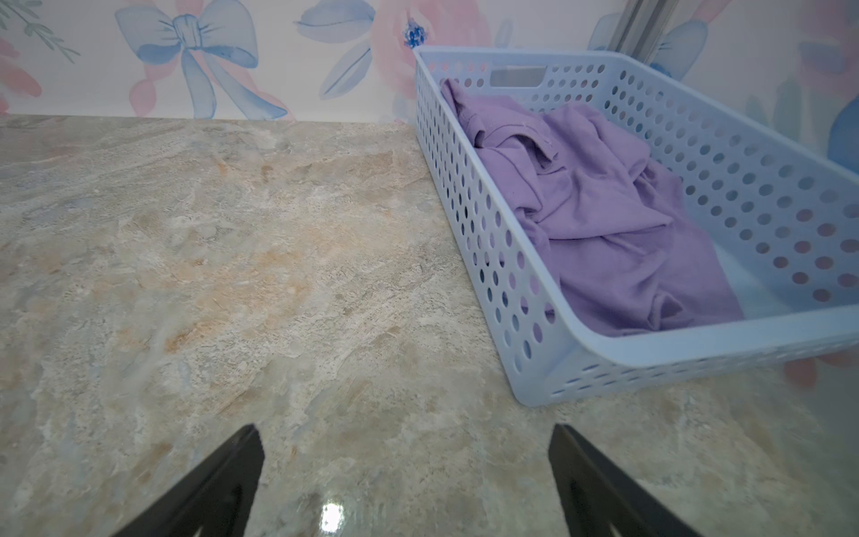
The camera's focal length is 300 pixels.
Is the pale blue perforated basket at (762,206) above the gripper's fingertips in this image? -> Yes.
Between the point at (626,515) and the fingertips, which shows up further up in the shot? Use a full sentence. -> The fingertips are further up in the shot.
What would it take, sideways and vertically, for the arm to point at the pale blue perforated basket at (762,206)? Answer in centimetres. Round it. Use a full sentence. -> Lining up the fingers on the pale blue perforated basket means moving them 27 cm right and 2 cm up.
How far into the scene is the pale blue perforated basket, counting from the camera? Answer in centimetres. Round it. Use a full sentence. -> In this image, the depth of the pale blue perforated basket is roughly 24 cm.
